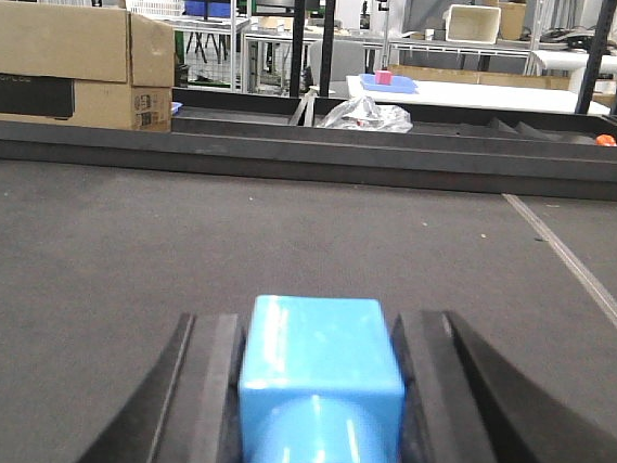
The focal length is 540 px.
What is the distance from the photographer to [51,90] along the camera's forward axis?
102.1 cm

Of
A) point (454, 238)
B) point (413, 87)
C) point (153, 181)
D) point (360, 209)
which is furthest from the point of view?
point (413, 87)

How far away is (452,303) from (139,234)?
1.497 ft

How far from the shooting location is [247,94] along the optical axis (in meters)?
1.862

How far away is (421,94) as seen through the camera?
2222 millimetres

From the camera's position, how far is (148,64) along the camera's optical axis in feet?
3.546

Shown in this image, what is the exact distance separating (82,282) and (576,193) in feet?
2.897

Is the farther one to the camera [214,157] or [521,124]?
[521,124]

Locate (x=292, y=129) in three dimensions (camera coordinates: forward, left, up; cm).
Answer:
(125.9, 3.9, 24.1)

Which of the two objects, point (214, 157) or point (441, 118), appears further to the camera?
point (441, 118)

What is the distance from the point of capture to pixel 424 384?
9.0cm

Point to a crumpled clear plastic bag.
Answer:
[365, 114]

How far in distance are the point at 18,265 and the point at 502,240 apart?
697mm

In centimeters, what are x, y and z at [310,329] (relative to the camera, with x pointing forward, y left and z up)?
(10.5, 0.0, -1.9)

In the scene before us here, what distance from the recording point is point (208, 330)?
0.104m

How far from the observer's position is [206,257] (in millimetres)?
752

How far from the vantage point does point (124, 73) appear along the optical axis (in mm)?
1002

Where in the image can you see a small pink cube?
(383, 77)

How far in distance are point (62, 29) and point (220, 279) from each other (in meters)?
0.612

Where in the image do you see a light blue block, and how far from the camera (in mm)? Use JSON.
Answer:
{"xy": [317, 355], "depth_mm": 97}
